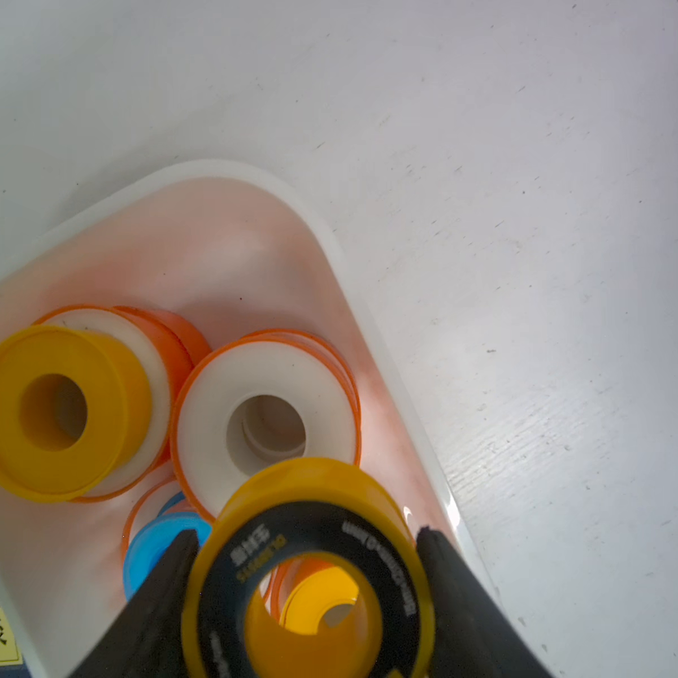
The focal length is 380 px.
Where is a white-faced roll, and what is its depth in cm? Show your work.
Pixel: (211, 424)
Endpoints: (171, 448), (353, 381)
Size in pixels = sqrt((353 - 171)^2 + (448 - 381)^2) = 194 px
Real size: about 7.2 cm
Depth = focal length * real size / size in pixels = 380 * 7.2 / 194 = 14.1 cm
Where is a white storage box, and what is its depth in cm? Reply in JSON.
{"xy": [332, 246], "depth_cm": 12.2}
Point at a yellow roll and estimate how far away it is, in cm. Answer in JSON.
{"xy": [52, 410], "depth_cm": 14.0}
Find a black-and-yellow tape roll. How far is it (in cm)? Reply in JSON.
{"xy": [316, 488], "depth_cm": 8.0}
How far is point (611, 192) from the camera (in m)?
0.176
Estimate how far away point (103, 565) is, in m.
0.173
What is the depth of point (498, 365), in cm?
18.3
